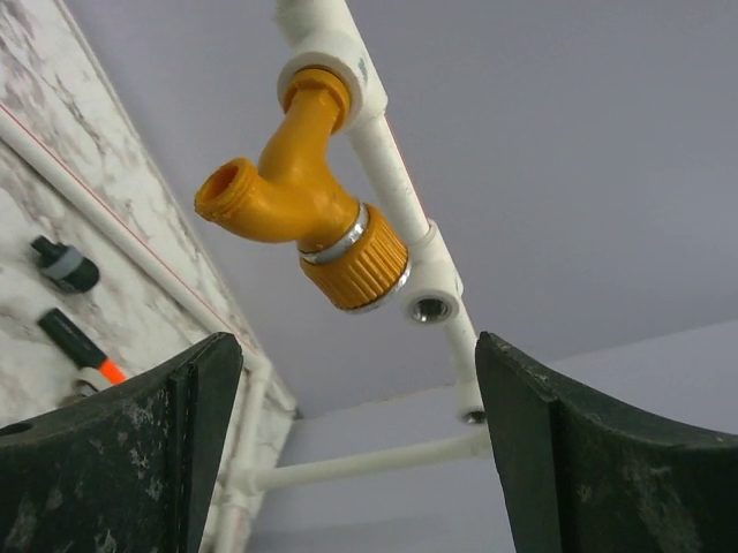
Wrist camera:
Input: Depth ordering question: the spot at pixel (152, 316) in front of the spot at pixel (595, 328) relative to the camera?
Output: Yep.
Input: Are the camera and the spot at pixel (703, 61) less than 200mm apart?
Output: Nope.
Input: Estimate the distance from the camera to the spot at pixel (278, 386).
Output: 809mm.
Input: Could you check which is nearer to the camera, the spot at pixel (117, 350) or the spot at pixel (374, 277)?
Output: The spot at pixel (374, 277).
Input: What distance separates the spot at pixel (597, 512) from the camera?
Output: 67mm.
